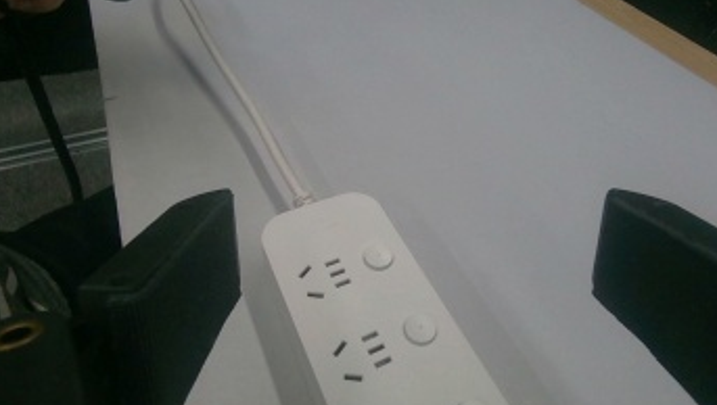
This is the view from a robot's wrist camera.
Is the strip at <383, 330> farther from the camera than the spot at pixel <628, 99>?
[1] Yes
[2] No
2
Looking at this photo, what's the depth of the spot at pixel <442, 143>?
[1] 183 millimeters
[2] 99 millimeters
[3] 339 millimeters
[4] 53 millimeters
3
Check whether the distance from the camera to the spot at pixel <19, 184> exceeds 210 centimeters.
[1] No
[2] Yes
1
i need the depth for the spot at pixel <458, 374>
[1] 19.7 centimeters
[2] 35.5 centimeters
1
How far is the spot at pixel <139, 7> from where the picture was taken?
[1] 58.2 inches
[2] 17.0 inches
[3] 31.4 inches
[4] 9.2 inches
2
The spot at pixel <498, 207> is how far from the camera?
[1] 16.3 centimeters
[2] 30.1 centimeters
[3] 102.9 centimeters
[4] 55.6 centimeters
2
